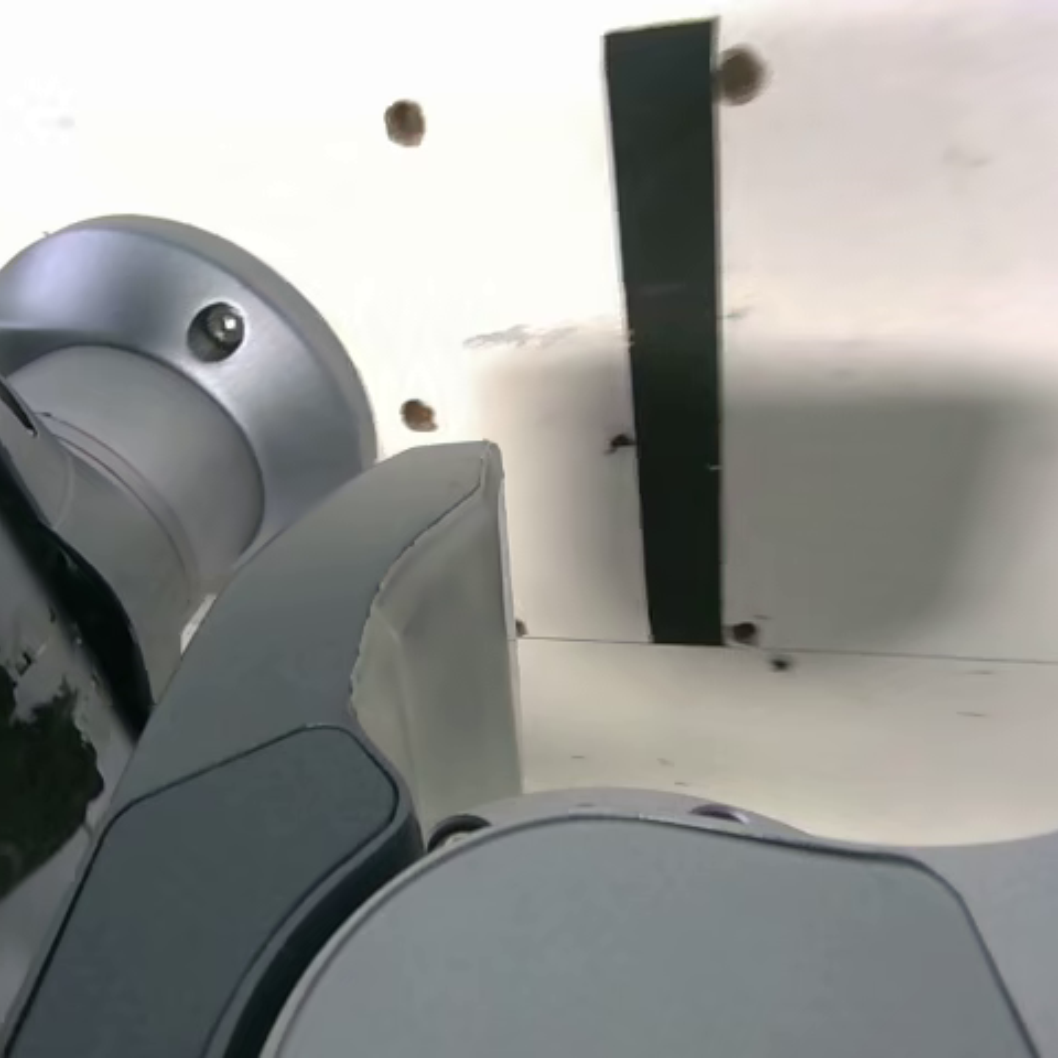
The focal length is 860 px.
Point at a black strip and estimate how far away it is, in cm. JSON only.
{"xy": [657, 67], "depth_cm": 15.6}
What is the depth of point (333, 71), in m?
0.17
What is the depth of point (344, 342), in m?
0.20
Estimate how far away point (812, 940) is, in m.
0.05
